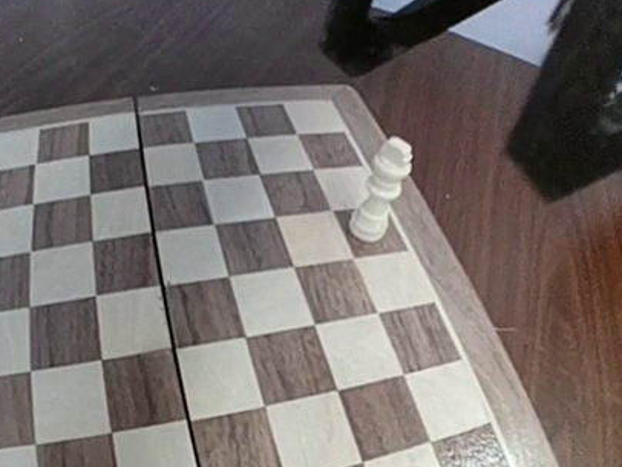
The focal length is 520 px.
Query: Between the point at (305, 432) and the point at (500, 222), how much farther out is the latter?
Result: Approximately 5.3 in.
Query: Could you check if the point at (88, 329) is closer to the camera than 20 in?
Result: Yes.
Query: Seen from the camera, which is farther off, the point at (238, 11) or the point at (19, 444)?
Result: The point at (238, 11).
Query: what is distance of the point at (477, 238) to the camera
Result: Approximately 11.9 in.
